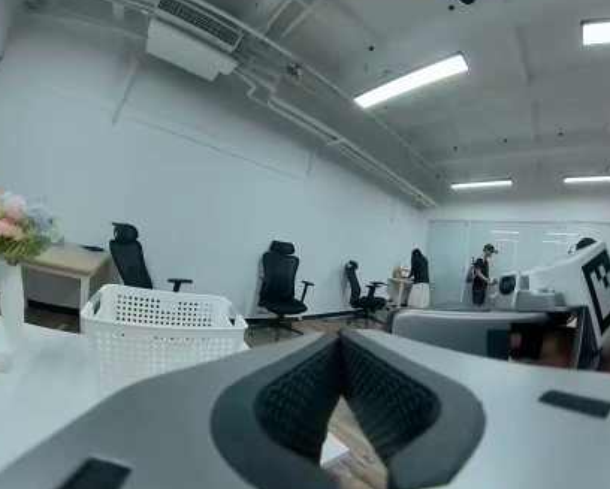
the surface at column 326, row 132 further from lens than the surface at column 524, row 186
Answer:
Nope.
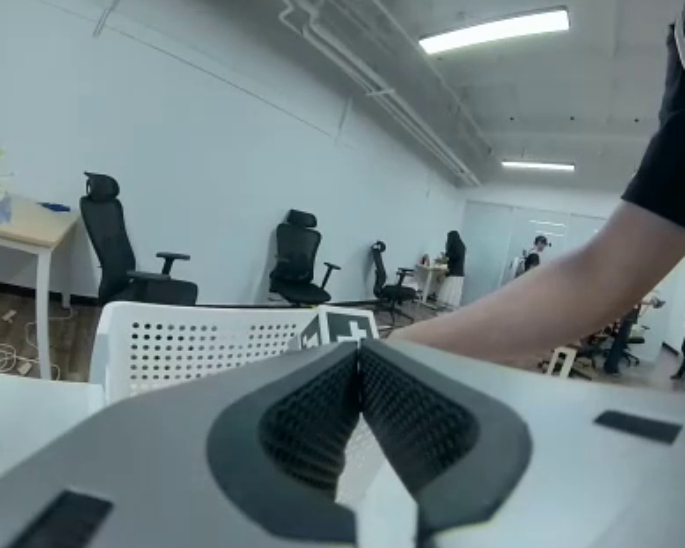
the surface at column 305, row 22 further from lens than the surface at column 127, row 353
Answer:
Yep.
